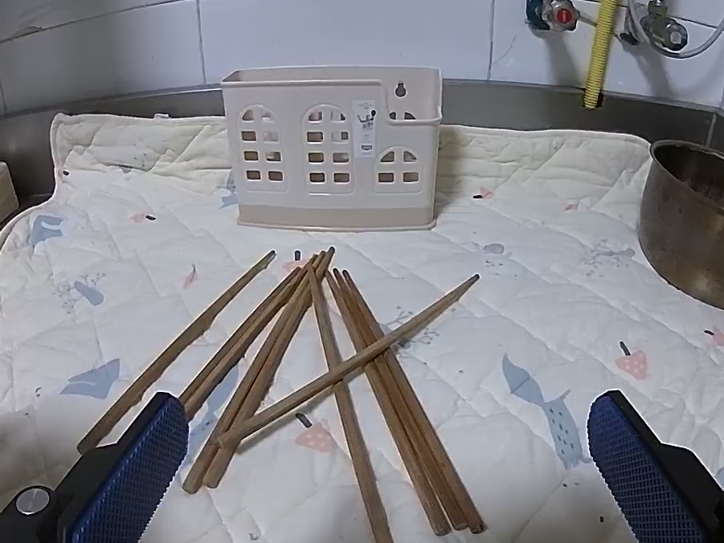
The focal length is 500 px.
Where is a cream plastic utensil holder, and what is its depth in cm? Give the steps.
Pixel: (329, 148)
Endpoints: (230, 148), (437, 148)
Apparent span = 437 − 230 = 207 px
True span ≈ 18.9 cm
Depth = focal length × true span / apparent span = 500 × 18.9 / 207 = 45.7 cm
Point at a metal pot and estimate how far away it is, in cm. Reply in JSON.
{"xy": [721, 228], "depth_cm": 32.1}
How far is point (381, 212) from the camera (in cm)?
45.7
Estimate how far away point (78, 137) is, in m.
0.513
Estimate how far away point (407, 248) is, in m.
0.439
